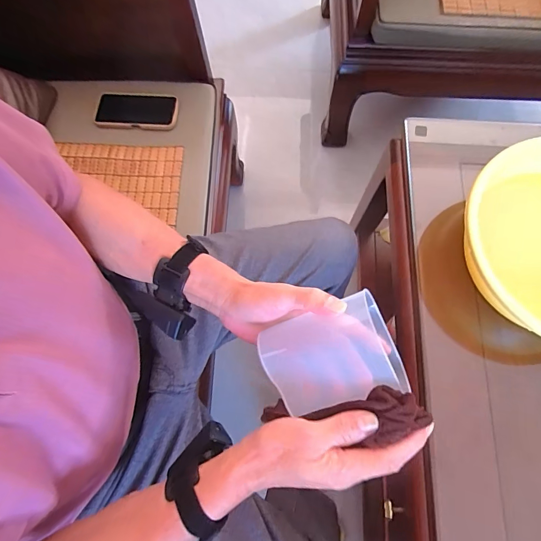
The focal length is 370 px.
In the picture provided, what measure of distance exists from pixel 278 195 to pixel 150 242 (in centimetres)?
82.8

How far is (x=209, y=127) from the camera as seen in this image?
734mm

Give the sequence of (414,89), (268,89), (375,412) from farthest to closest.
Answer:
(268,89) > (414,89) > (375,412)

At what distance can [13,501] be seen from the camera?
27.6 cm

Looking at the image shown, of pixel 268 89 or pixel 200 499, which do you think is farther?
pixel 268 89

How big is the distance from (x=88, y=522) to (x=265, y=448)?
0.186 metres

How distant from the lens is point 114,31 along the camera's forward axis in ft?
2.361

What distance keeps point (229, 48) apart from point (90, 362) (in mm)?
1299

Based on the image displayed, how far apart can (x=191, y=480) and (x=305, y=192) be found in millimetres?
980

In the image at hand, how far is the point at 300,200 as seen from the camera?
117.8cm

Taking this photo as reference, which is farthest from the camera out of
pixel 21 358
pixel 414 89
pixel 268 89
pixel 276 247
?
pixel 268 89

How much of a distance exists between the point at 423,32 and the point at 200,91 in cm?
51.9

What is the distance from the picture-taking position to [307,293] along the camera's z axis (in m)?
0.326

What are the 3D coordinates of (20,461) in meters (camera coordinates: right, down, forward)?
(-0.185, 0.141, 0.274)

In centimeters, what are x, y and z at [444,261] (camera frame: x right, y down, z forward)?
(27.8, -1.5, 59.1)

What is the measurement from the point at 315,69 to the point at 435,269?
0.928 meters

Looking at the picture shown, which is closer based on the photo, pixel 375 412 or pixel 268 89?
pixel 375 412

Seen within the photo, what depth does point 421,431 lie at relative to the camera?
304 mm

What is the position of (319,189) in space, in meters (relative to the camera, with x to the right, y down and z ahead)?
(0.157, -0.258, 1.181)

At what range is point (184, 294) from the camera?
0.405m

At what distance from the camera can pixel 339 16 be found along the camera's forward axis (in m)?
1.184

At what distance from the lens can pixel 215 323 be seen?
544mm

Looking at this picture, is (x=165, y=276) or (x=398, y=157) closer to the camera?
(x=165, y=276)
